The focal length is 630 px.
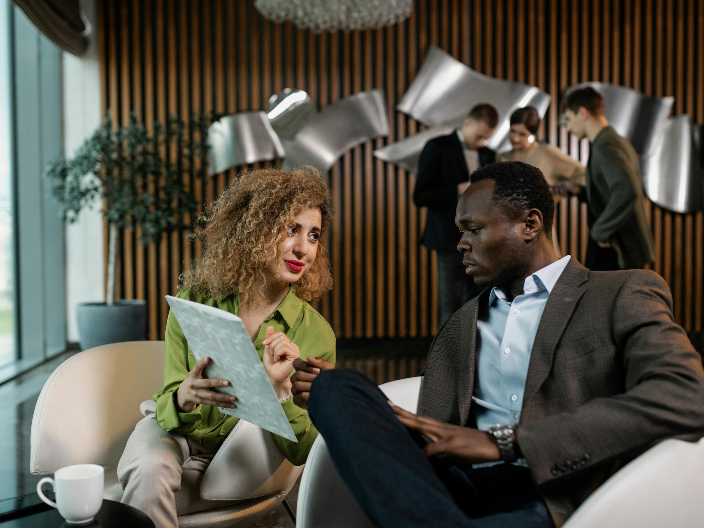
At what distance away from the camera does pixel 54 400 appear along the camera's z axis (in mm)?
1733

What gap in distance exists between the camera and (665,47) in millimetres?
6123

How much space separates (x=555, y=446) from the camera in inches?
47.7

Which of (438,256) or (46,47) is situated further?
(46,47)

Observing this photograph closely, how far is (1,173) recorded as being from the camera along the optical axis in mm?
4840

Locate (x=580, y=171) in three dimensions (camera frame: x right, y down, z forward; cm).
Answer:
(169, -68, 464)

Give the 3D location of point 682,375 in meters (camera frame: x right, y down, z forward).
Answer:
(0.62, 0.21, 1.18)

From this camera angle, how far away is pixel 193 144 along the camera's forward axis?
541 cm

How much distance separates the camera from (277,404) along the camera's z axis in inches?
50.0

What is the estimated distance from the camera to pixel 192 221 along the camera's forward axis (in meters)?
5.30

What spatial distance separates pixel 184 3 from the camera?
5919mm

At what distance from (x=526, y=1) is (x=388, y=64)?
4.88ft

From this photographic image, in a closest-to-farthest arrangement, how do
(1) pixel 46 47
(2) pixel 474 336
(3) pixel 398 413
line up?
(3) pixel 398 413
(2) pixel 474 336
(1) pixel 46 47

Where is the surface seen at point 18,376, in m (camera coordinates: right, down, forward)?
(-2.61, 0.88, 4.93)

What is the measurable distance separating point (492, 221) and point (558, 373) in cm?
41

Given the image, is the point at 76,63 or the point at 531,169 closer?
the point at 531,169

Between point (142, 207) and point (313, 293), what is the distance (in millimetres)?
3386

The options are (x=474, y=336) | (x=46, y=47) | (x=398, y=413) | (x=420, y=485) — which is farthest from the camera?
(x=46, y=47)

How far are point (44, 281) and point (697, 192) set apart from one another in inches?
245

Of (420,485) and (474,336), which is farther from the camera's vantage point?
(474,336)

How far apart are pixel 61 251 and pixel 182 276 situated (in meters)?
4.30

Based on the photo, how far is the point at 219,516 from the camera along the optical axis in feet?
5.28

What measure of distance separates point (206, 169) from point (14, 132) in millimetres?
1548
